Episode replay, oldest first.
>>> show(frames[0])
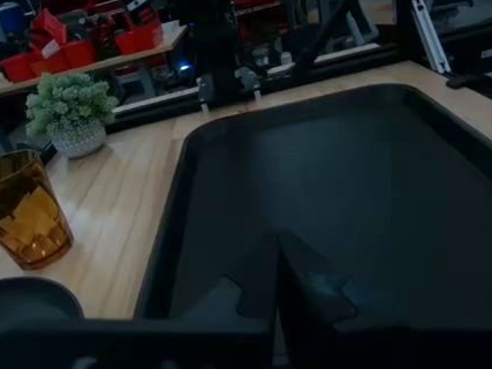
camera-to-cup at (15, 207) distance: 14.7 in
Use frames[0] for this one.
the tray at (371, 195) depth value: 15.2 in
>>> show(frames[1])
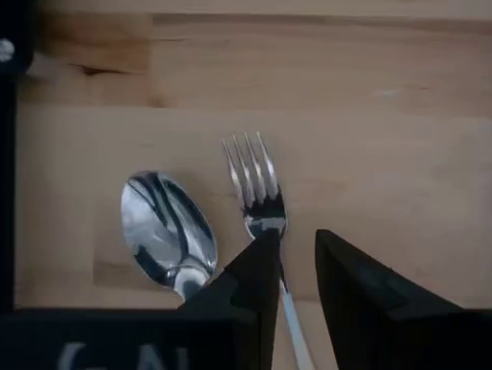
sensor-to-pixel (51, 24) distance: 6.8 in
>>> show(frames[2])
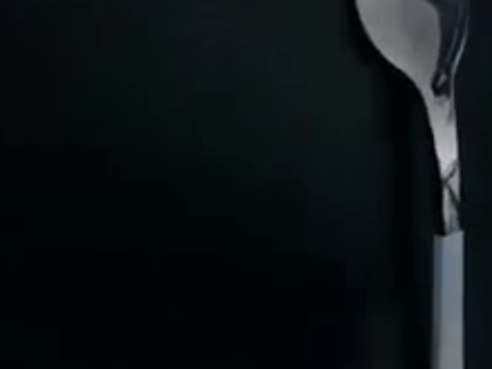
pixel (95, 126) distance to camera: 3.8 in
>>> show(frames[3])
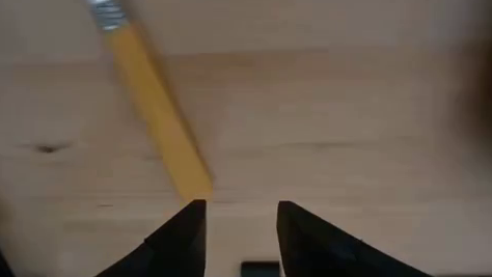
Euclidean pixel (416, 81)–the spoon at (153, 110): 4.9 in
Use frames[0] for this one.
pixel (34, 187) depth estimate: 15.1 in
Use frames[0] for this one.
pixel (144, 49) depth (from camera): 80.6 in
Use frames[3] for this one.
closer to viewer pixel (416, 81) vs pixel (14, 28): pixel (14, 28)
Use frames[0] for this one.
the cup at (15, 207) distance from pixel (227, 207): 8.6 in
